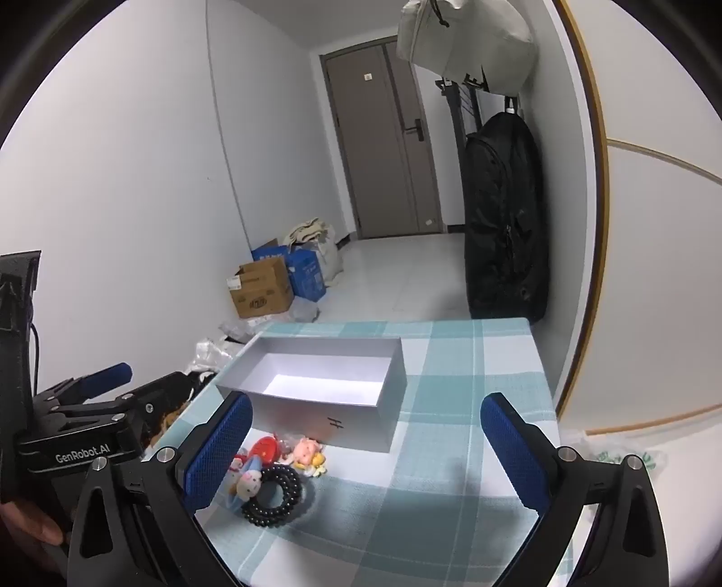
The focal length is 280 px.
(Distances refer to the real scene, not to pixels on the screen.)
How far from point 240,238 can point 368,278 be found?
0.842 metres

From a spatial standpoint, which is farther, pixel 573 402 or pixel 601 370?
pixel 573 402

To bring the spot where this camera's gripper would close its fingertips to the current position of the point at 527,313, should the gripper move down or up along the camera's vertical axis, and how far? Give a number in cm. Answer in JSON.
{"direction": "up", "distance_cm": 3.7}

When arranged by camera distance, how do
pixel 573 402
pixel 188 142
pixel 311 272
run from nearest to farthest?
1. pixel 573 402
2. pixel 188 142
3. pixel 311 272

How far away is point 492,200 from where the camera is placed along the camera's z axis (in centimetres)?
40.9

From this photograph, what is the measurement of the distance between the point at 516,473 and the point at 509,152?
489 mm

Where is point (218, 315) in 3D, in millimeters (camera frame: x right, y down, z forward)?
(-725, 12, 1216)

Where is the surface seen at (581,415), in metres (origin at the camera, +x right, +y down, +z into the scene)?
(0.430, 0.205, 0.408)

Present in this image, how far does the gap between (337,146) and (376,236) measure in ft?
3.242

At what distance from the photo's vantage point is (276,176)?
161.1cm

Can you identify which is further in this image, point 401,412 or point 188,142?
point 188,142

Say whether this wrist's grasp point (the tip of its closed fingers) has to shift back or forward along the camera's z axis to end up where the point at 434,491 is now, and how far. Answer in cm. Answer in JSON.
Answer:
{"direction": "forward", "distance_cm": 5.5}

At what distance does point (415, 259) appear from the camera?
197.2cm

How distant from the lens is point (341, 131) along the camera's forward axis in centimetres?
223.5

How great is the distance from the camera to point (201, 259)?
3.659 ft

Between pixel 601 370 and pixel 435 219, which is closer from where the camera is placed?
pixel 601 370

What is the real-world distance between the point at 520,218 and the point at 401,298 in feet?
3.502

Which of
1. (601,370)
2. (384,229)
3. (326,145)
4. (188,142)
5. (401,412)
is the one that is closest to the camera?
(401,412)

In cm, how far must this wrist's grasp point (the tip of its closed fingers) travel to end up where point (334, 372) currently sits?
20.6

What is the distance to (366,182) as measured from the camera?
245.6 cm

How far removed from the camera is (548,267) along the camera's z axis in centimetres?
45.1

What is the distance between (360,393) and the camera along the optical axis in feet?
1.000

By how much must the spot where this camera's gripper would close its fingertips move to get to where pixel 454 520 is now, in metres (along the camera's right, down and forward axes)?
(0.063, 0.116, 0.026)

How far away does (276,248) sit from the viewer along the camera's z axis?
4.542 feet

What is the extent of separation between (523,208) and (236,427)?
19.64 inches

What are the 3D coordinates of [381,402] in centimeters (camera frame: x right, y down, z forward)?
(1.1, 7.0, 21.1)

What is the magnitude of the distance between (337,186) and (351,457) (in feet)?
8.663
